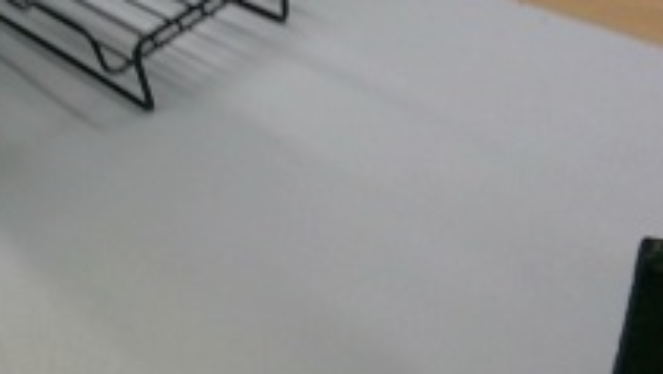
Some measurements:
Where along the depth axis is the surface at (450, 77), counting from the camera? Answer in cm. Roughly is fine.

Roughly 37 cm.

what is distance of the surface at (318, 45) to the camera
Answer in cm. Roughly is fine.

It's roughly 40 cm from the lens.

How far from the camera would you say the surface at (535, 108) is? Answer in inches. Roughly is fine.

14 in from the camera.

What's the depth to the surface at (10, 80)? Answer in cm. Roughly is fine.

That's 39 cm.

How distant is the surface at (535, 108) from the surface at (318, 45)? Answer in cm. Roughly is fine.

Approximately 12 cm.

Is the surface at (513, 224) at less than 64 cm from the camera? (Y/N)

Y.

